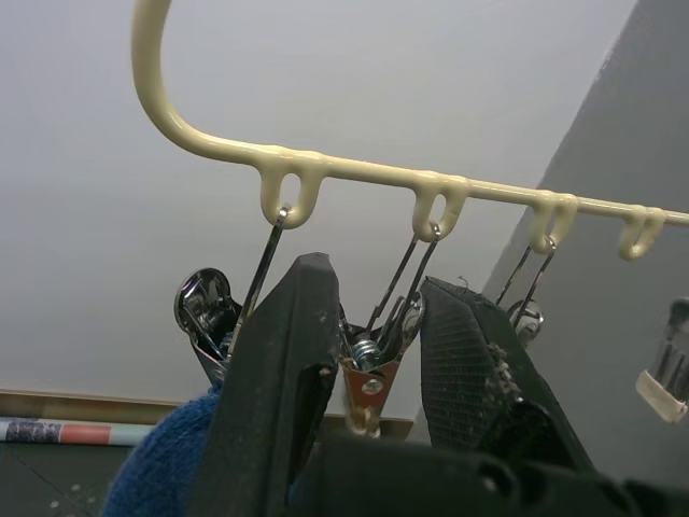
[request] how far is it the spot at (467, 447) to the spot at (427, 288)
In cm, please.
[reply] 5.0 cm
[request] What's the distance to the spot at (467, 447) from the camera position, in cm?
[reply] 6.9 cm
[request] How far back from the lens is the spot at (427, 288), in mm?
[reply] 114 mm
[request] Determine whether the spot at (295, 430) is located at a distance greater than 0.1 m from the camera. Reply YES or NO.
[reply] NO
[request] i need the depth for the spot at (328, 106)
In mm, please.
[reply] 618 mm
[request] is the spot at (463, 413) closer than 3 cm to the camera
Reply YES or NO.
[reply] NO
